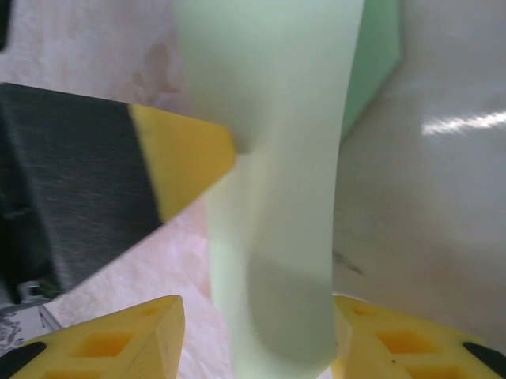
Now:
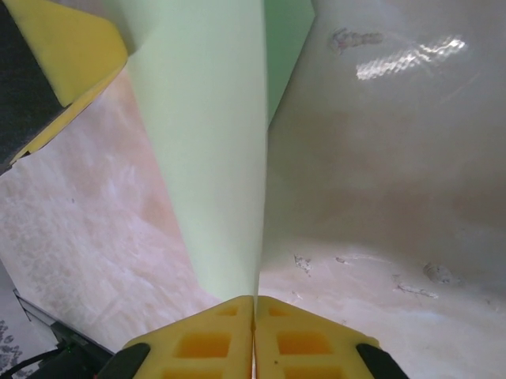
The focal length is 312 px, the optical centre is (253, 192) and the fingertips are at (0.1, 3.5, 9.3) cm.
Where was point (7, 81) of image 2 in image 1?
[118, 195]
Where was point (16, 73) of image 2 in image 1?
[127, 186]
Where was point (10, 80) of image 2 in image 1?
[121, 194]
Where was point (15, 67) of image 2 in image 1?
[128, 180]
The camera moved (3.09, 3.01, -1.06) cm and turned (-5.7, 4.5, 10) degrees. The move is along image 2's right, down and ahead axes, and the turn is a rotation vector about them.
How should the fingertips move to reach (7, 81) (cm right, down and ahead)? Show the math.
Match in image 1: (118, 195)
Lens distortion: small
Corrected for the turn = (118, 195) rotated by (5.7, -4.5, -10) degrees = (88, 190)
Shift in y = 190 - 81 = 109 px
Pixels from centre = 190 - 192 = -2 px
Depth = (focal length · move down - pixels from centre · move ahead) / shift = (312 · 3.01 - (-2) · (-1.06)) / 109 = (939.12 - 2.12) / 109 = 937 / 109 = 8.6 cm
Right of the camera = (x - centre x) · depth / focal length = (7 - 253) · 8.6 / 312 = -6.8 cm
Down from the camera = (y - centre y) · depth / focal length = (81 - 192) · 8.6 / 312 = -3.1 cm
From the fingertips = (right, down, depth) - fingertips = (-6.8, -3.1, 8.6) - (0.1, 3.5, 9.3) = (-6.9, -6.6, -0.7) cm
If I closed now, would that point be between the fingertips? no
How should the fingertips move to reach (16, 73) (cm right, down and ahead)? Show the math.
Match in image 1: (127, 186)
Lens distortion: small
Corrected for the turn = (127, 186) rotated by (5.7, -4.5, -10) degrees = (95, 179)
Shift in y = 179 - 73 = 106 px
Pixels from centre = 179 - 192 = -13 px
Depth = (focal length · move down - pixels from centre · move ahead) / shift = (312 · 3.01 - (-13) · (-1.06)) / 106 = (939.12 - 13.78) / 106 = 925.34 / 106 = 8.7 cm
Right of the camera = (x - centre x) · depth / focal length = (16 - 253) · 8.7 / 312 = -6.6 cm
Down from the camera = (y - centre y) · depth / focal length = (73 - 192) · 8.7 / 312 = -3.3 cm
From the fingertips = (right, down, depth) - fingertips = (-6.6, -3.3, 8.7) - (0.1, 3.5, 9.3) = (-6.7, -6.8, -0.6) cm
If I closed now, would that point be between the fingertips? no
